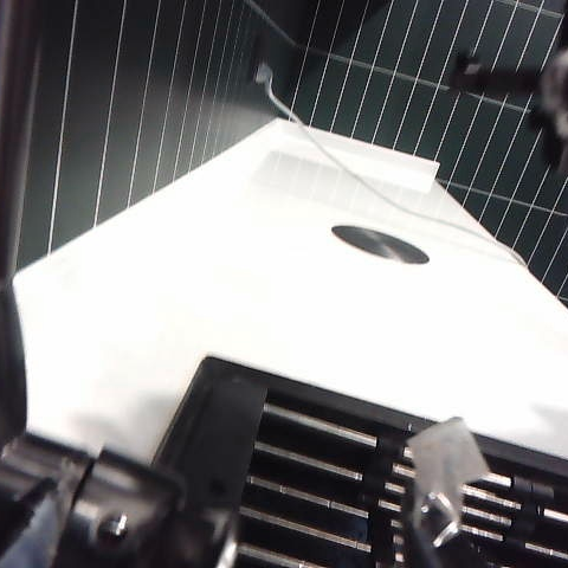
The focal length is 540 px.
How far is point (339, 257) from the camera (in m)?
0.76
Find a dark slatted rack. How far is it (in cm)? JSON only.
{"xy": [547, 511], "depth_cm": 38.5}
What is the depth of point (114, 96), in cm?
41.1
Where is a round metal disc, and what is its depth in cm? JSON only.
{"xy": [370, 241], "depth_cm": 88.0}
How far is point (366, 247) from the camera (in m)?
0.84
